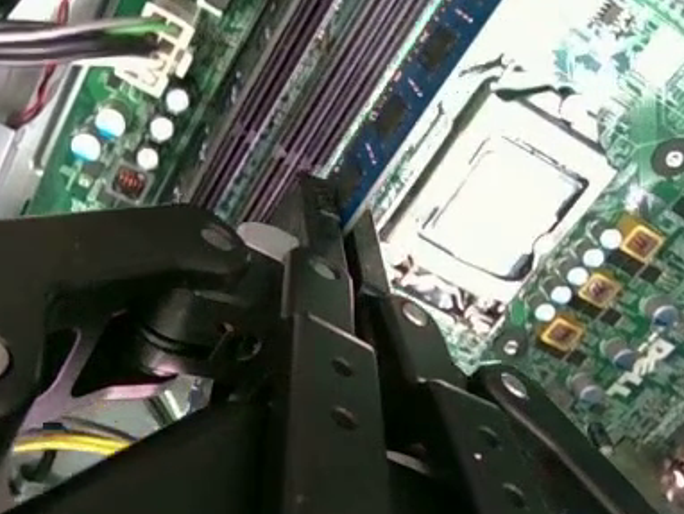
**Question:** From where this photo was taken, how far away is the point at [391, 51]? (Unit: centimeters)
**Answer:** The point at [391, 51] sits about 18.5cm away.

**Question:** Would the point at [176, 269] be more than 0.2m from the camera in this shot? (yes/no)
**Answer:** No.

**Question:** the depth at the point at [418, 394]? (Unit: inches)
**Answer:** 4.2in from the camera.

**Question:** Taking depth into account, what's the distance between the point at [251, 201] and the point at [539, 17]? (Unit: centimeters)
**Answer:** The distance is about 8.9cm.

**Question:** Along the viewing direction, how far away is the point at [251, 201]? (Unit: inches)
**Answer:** Looks like 7.8in.

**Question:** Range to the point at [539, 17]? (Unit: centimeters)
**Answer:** Somewhere near 18.8cm.

